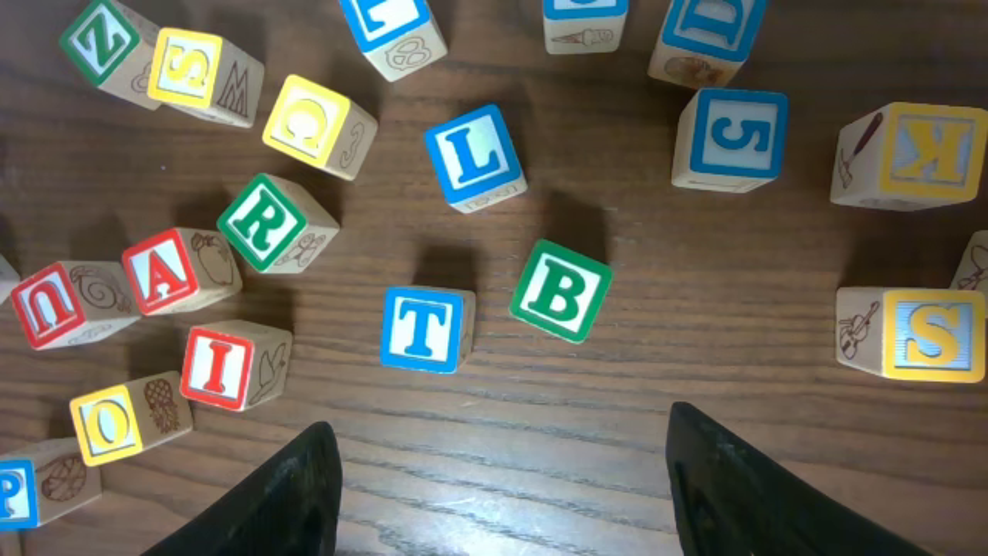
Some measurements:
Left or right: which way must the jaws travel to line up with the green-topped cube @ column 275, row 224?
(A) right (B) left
B

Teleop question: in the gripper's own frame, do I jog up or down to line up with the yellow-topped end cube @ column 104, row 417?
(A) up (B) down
B

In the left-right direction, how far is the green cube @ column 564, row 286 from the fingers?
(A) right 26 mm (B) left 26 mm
A

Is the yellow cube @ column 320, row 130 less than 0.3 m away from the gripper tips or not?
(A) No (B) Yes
B

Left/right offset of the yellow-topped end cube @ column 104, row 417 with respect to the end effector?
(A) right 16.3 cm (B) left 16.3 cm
B

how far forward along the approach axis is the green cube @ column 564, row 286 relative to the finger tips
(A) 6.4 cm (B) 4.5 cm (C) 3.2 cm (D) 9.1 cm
D

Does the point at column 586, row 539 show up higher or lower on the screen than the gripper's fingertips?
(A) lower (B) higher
A

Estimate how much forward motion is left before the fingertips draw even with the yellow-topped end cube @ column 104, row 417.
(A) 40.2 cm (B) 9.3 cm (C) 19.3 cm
B

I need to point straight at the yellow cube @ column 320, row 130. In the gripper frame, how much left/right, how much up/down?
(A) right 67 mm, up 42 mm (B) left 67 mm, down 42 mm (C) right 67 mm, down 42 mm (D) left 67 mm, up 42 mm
D

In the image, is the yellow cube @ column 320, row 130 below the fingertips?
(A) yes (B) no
B

